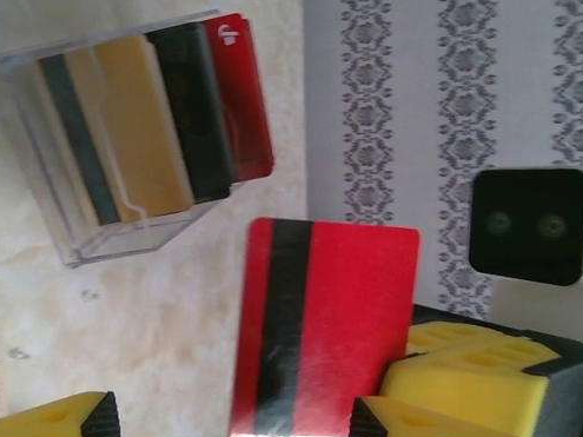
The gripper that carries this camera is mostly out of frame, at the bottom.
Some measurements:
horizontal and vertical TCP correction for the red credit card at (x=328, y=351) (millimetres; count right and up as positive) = (+22, +2)
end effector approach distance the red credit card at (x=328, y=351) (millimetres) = 18
